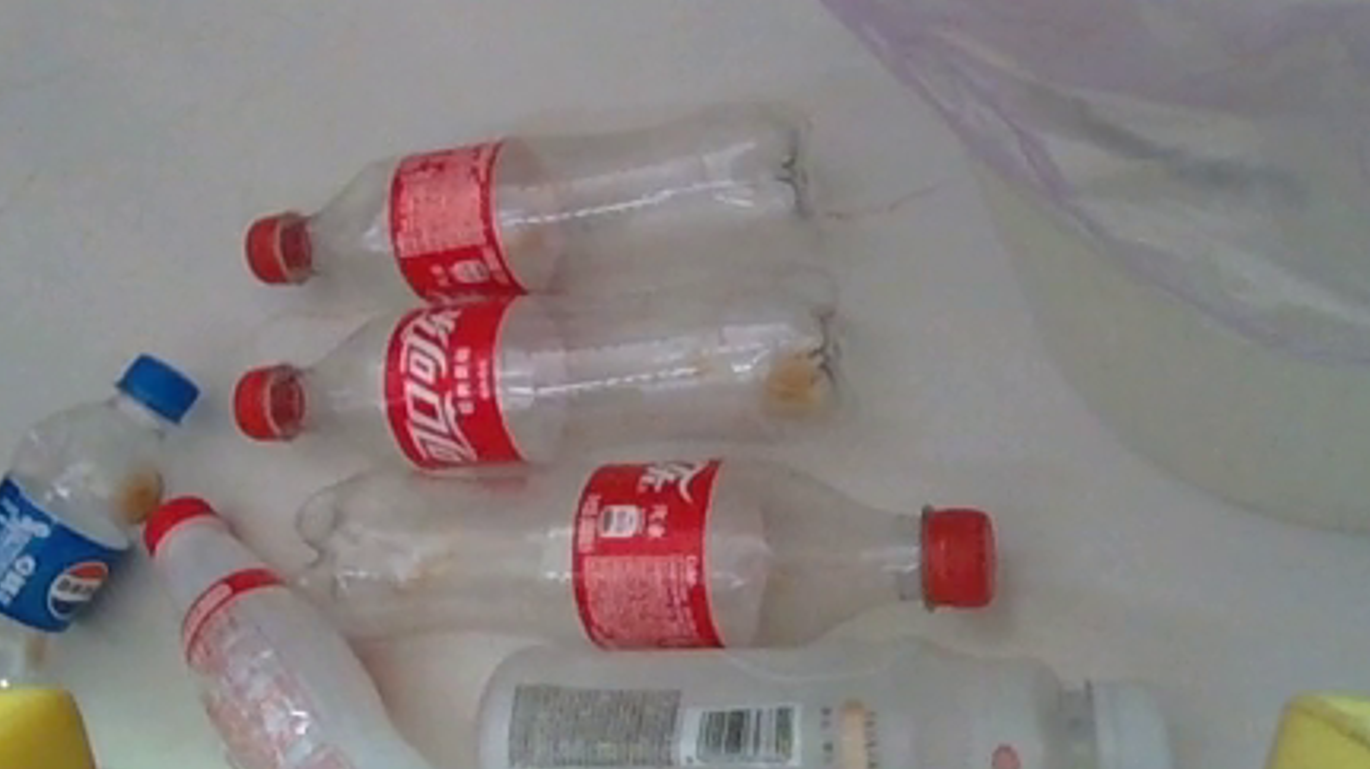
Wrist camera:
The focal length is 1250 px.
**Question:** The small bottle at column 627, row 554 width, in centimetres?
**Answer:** About 6 centimetres, judging by the image.

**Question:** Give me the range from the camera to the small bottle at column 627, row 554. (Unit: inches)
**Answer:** Depth: 15 inches.

